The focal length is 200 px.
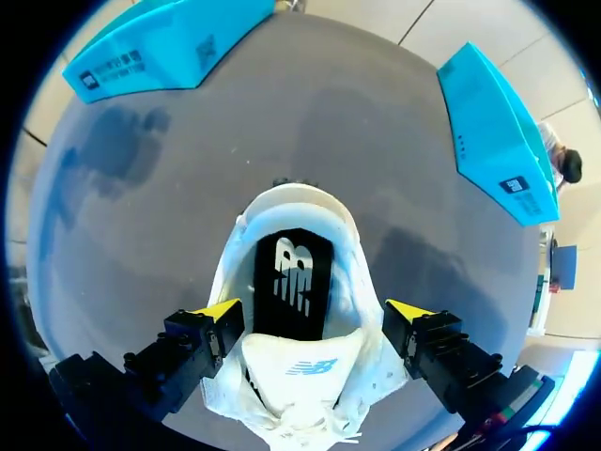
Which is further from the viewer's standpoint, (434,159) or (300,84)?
(434,159)

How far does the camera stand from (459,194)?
24.5 centimetres

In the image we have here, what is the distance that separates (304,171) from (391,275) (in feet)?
0.482

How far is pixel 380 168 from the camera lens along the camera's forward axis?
0.216 metres

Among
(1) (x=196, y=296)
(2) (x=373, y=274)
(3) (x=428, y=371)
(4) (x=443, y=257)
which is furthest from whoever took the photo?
(4) (x=443, y=257)

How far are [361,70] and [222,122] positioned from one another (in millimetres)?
229

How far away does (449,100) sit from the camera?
0.262 meters

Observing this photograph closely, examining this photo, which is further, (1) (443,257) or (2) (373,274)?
(1) (443,257)

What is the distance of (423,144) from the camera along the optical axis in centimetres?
23.8

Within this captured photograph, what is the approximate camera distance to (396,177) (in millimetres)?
220

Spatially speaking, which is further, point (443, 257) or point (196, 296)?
point (443, 257)

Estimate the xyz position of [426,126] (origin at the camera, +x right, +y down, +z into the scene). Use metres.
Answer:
(0.180, -0.167, 0.246)

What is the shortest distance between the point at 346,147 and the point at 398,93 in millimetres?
167

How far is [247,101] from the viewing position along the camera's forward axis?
19.1 cm

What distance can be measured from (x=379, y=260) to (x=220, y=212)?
0.563ft

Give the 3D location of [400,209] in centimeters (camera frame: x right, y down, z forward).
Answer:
(10.2, -2.6, 21.6)

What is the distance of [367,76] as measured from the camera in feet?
0.768

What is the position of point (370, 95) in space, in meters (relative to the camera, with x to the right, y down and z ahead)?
(0.082, -0.196, 0.229)

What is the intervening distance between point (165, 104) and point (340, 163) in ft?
0.823

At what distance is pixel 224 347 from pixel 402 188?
0.768 feet

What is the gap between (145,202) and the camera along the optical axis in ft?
0.516

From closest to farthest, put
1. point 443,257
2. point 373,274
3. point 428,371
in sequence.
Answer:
point 428,371
point 373,274
point 443,257

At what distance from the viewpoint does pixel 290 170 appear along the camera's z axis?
0.635 feet
